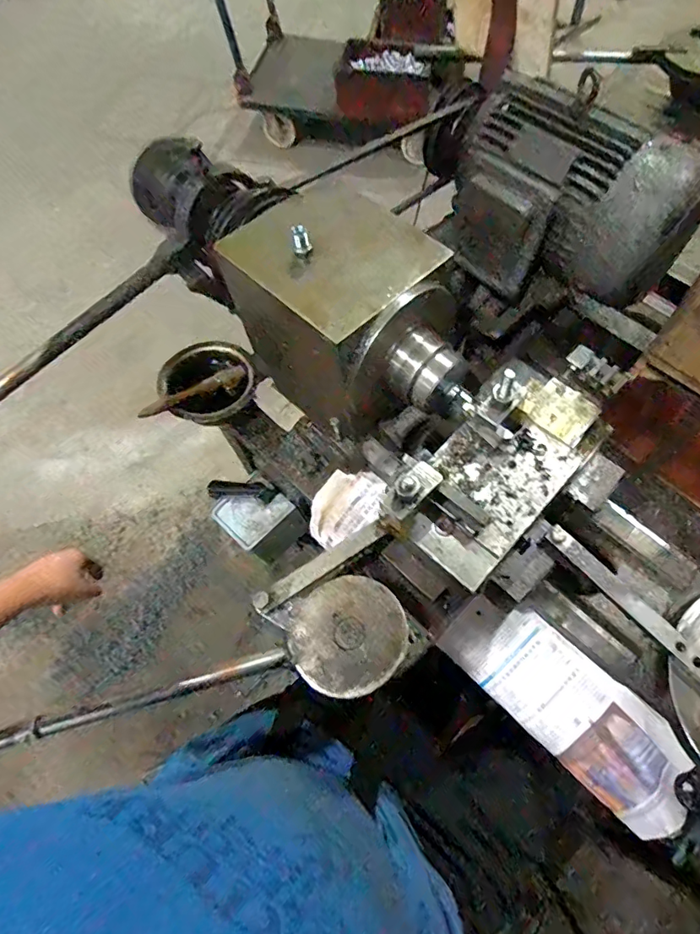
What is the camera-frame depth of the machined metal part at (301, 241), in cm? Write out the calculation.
Opposite edges: (295, 225), (306, 259)
Real size across the line of sight ~ 3.2 cm
Apparent size = sqrt((306 - 295)**2 + (259 - 225)**2) = 36 px
Focal length ~ 490 px
Distance from the camera = focal length * real size / apparent size = 490 * 3.2 / 36 = 43.6 cm
